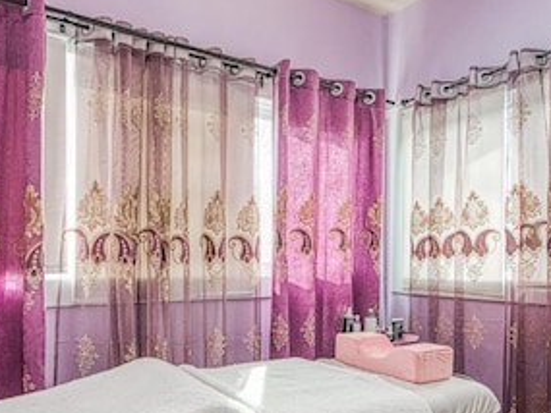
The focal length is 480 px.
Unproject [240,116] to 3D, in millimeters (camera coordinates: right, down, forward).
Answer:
(-176, -442, 2502)

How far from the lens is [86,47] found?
2114 mm

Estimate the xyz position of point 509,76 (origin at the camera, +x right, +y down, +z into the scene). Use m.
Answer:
(1.18, -0.64, 2.48)

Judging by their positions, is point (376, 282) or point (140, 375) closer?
point (140, 375)

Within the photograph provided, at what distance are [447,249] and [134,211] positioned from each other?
1.71 m

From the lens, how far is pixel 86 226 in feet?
6.64

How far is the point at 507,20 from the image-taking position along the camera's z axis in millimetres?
2626

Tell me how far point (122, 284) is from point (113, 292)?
51 millimetres

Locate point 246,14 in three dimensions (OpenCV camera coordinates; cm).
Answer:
(-16, -102, 271)

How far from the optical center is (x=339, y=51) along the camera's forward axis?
3.09 meters

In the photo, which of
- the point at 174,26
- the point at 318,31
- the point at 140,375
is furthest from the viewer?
the point at 318,31

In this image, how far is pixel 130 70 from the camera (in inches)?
84.7

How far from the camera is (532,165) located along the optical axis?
2.34 m

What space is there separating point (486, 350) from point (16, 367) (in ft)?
7.39

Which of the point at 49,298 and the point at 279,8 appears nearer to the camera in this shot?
the point at 49,298

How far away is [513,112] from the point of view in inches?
96.4

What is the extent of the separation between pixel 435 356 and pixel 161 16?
78.8 inches

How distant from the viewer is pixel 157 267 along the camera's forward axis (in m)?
2.14

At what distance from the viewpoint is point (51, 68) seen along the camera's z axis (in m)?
2.09

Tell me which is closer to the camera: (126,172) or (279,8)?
(126,172)

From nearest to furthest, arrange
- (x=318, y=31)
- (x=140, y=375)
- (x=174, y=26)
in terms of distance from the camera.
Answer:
(x=140, y=375) < (x=174, y=26) < (x=318, y=31)

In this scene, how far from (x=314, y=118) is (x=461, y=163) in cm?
84

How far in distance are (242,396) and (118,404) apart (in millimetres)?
359
